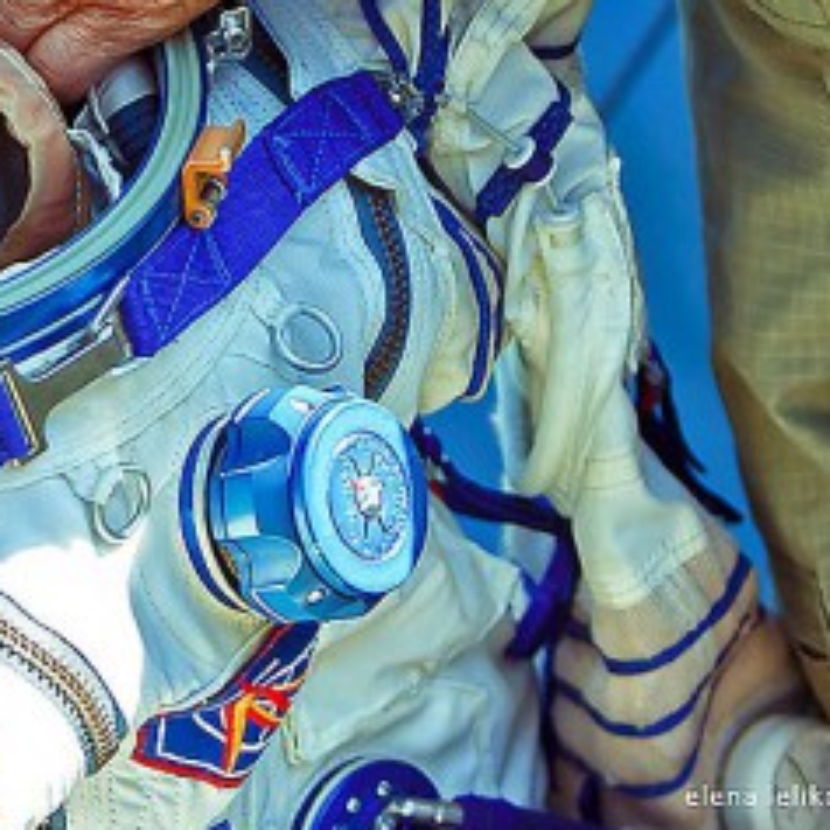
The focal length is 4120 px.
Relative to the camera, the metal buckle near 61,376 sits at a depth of 1.4 meters.
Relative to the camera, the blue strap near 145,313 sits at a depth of 1.4 meters.
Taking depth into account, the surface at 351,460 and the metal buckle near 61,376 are 0.1 meters apart.
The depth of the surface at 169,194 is 1.4 meters.
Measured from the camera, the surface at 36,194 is 1.4 meters away.
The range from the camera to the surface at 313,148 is 1.5 meters.
